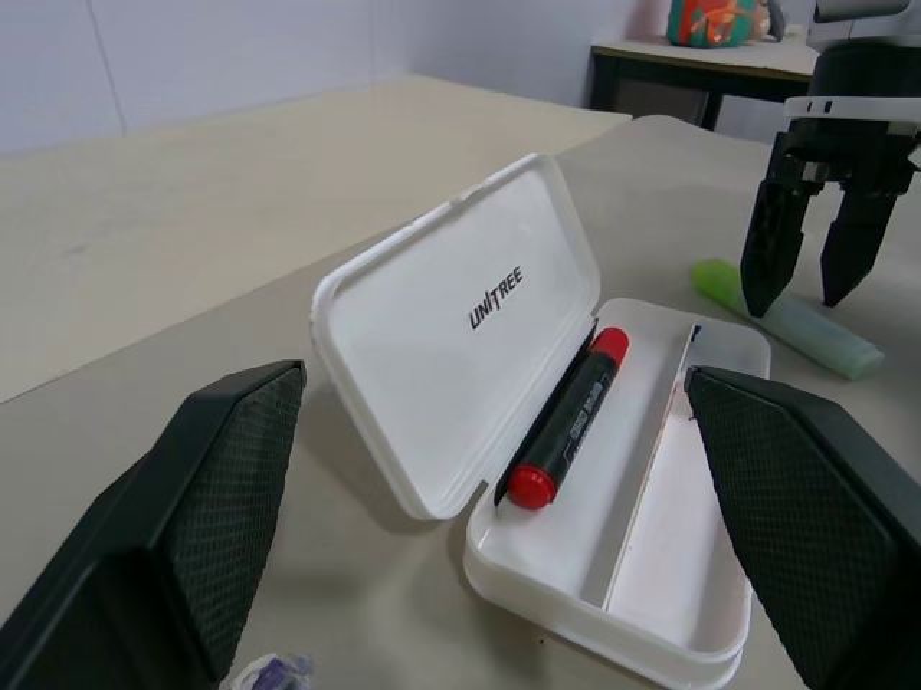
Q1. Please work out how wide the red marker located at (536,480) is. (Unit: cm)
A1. 1.4 centimetres.

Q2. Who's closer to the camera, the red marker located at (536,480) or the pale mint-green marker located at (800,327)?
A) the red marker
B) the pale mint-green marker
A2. A) the red marker

